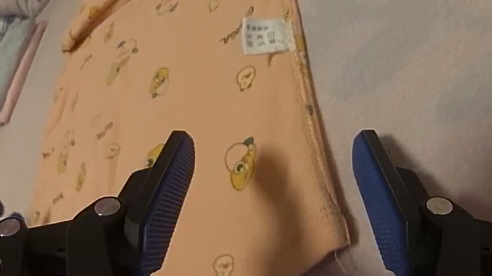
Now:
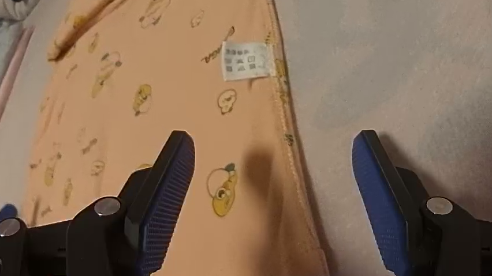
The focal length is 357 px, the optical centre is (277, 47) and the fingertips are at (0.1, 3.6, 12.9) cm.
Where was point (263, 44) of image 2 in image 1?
[282, 21]
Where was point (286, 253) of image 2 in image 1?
[305, 222]
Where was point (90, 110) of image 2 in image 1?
[105, 96]
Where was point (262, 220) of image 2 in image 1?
[279, 193]
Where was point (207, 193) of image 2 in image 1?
[225, 168]
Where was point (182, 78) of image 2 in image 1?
[200, 59]
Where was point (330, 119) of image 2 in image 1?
[348, 89]
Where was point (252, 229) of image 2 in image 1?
[269, 202]
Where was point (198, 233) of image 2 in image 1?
[214, 209]
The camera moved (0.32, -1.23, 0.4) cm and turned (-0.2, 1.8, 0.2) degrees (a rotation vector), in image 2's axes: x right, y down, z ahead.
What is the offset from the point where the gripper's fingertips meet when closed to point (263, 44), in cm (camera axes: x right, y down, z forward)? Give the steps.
In image 1: (282, 21)
Lens distortion: small
With the camera's turn undone = (282, 21) rotated by (0.2, -1.8, -0.2) degrees = (271, 20)
Parallax in y = 20 - 44 = -24 px
Pixels from centre = 20 - 47 = -27 px
Depth = (focal length * move down - pixels from centre * move ahead) / parallax = (357 * (-1.23) - (-27) * 0.4) / (-24) = (-439.11 - (-10.8)) / (-24) = -428.31 / (-24) = 17.8 cm
Right of the camera = (x - centre x) * depth / focal length = (263 - 277) * 17.8 / 357 = -0.7 cm
Down from the camera = (y - centre y) * depth / focal length = (44 - 47) * 17.8 / 357 = -0.1 cm
Offset = (right, down, depth) - fingertips = (-0.7, -0.1, 17.8) - (0.1, 3.6, 12.9) = (-0.8, -3.7, 4.9) cm
Between the fingers? no
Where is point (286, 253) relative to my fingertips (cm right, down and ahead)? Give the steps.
In image 1: (305, 222)
Lens distortion: too large to triangulate
Depth by eye ~ 11.8 cm
Right of the camera ~ 0.3 cm
Down from the camera ~ 7.7 cm
Offset = (right, down, depth) - fingertips = (0.3, 7.7, 11.8) - (0.1, 3.6, 12.9) = (0.2, 4.1, -1.1) cm
Between the fingers? no
